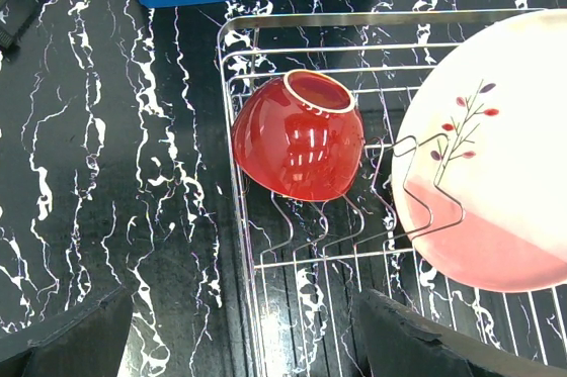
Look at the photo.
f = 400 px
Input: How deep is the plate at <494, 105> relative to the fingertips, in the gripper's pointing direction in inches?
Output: 8.1 inches along the approach axis.
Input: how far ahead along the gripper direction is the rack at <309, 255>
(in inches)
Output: 6.6 inches ahead.
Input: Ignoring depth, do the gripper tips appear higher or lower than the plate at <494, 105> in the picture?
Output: The gripper tips are lower in the picture.
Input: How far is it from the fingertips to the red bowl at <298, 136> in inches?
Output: 6.9 inches, roughly.
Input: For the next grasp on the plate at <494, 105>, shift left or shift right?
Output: Right.
